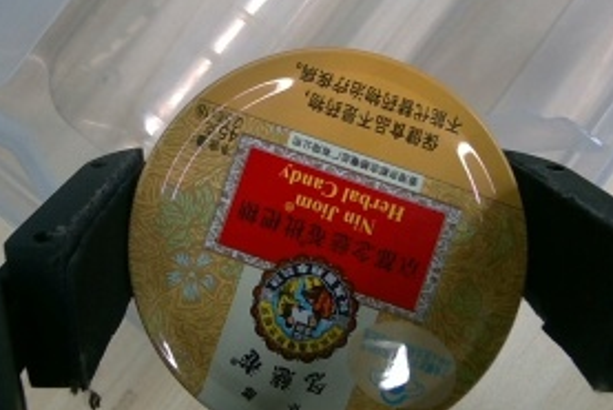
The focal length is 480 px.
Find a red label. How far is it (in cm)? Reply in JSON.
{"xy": [304, 211], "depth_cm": 8.0}
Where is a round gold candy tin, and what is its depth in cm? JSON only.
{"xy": [330, 244], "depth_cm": 8.0}
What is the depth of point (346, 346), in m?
0.079
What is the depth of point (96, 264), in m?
0.073
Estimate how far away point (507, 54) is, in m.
0.213
